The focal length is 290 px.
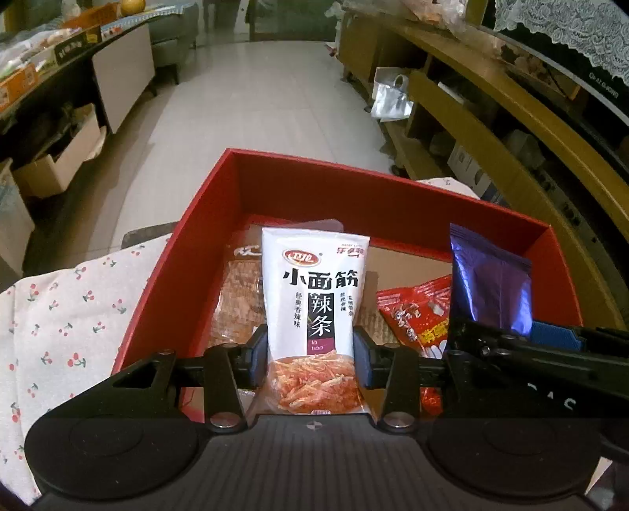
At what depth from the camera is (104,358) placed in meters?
0.169

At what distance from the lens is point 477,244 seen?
163mm

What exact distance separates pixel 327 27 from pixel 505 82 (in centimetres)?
210.4

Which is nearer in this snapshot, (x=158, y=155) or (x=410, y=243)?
(x=410, y=243)

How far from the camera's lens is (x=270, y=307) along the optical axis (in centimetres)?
14.7

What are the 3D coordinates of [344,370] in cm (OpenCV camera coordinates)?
(1.4, 4.9, 13.0)

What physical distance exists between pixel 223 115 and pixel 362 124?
1.617 feet

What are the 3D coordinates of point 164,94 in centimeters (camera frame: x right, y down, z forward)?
(-67.3, -77.2, 104.5)

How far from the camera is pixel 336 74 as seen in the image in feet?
4.183

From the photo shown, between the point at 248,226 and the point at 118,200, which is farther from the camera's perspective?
the point at 118,200

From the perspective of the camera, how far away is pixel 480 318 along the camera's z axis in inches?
5.77

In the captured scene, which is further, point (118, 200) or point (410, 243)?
point (118, 200)

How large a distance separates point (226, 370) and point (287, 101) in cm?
114.2

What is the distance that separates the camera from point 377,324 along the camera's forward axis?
0.677 feet

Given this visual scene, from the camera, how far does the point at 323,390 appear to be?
0.124 metres

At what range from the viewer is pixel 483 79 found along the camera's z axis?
1.028 feet

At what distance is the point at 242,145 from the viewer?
2.647ft

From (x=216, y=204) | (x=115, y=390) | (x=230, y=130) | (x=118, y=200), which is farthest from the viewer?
(x=230, y=130)

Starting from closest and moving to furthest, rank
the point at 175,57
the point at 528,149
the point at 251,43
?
the point at 528,149
the point at 175,57
the point at 251,43

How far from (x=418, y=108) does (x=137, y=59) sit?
0.982m

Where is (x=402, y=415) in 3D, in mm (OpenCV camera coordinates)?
(21, 36, 61)

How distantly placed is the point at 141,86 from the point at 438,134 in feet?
3.455

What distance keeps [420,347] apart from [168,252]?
16.5 cm
